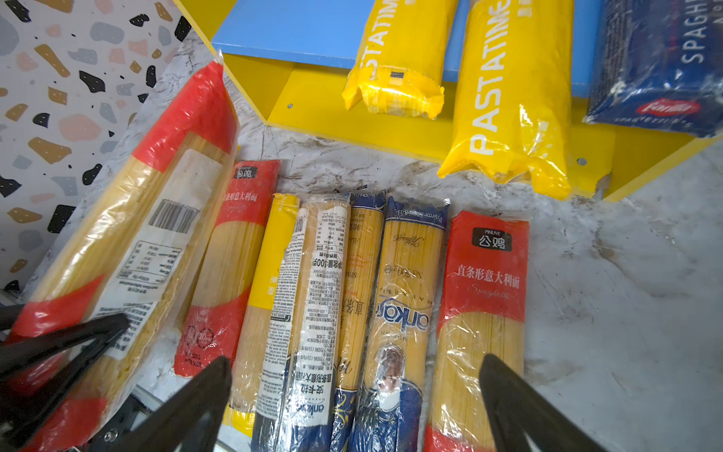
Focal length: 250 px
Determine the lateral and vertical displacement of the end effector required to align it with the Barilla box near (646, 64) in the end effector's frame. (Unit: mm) 174 mm right, then 99 mm up.
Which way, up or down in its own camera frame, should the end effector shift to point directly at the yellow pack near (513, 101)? Up.
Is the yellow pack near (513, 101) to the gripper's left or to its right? Right.
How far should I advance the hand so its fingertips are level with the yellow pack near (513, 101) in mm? Approx. 115 mm.
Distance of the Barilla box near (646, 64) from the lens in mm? Approx. 149 mm.
